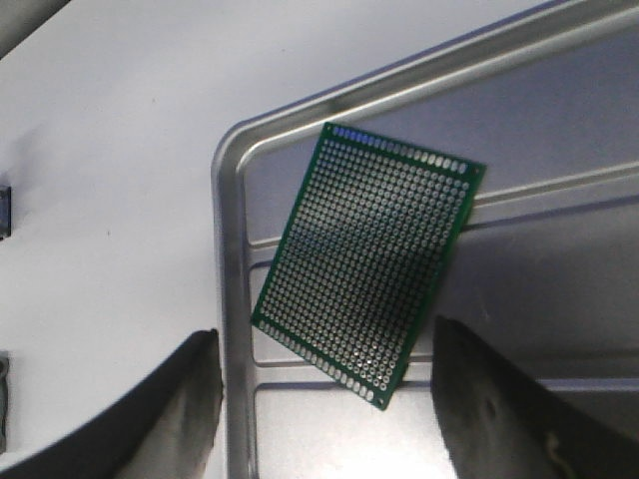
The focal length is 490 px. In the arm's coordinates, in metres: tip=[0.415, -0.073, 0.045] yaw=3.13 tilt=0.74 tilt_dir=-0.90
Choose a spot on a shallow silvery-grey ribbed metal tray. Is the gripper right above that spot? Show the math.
Shallow silvery-grey ribbed metal tray: pixel (531, 97)
Spot straight below the gripper: (397, 352)
Gap right in the picture ≈ 0.045 m
Gap up in the picture ≈ 0.072 m
Picture right, in the arm's axes = (cos(yaw), sin(yaw)) = (cos(3.13), sin(3.13)) = (-1.000, 0.012)
Picture up, in the arm's axes = (-sin(yaw), cos(yaw)) = (-0.012, -1.000)
Move = gap right × picture right + gap up × picture up = 0.045 × (-1.000, 0.012) + 0.072 × (-0.012, -1.000) = (-0.046, -0.071) m
New position = tip + move = (0.415, -0.073) + (-0.046, -0.071) = (0.369, -0.144) m
Length of the move = √((-0.046)² + (-0.071)²) = 0.085 m
Lined up (within 0.02 m)? 0.085 ≥ 0.02, so no
